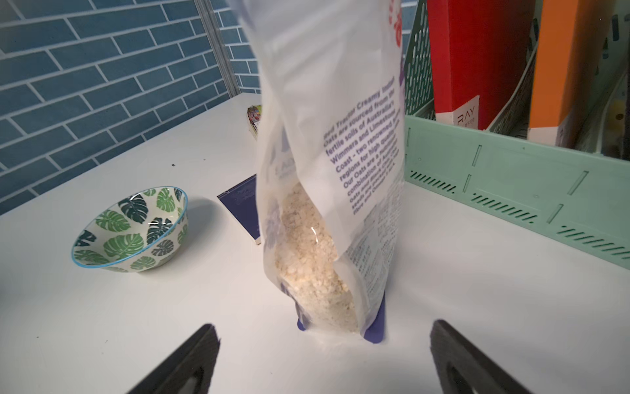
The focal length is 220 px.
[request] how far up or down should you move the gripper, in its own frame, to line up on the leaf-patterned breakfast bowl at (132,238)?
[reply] Down by 8.4 cm.
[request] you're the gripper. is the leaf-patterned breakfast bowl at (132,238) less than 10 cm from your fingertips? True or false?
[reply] False.
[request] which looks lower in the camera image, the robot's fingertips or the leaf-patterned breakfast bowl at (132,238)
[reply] The robot's fingertips.
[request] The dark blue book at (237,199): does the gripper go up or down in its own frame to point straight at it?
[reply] Down.
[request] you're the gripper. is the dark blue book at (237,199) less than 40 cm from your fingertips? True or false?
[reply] True.
